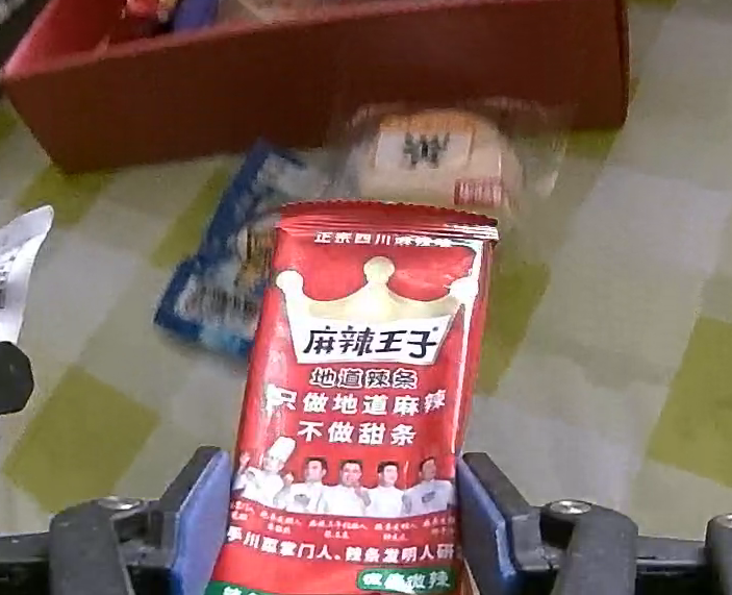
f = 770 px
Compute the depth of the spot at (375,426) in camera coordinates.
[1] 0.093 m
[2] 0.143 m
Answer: [2]
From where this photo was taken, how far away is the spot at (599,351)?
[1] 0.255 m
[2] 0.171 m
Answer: [1]
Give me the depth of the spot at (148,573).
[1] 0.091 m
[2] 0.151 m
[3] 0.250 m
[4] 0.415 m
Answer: [1]
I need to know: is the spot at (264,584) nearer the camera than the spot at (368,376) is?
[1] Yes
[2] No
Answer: [1]
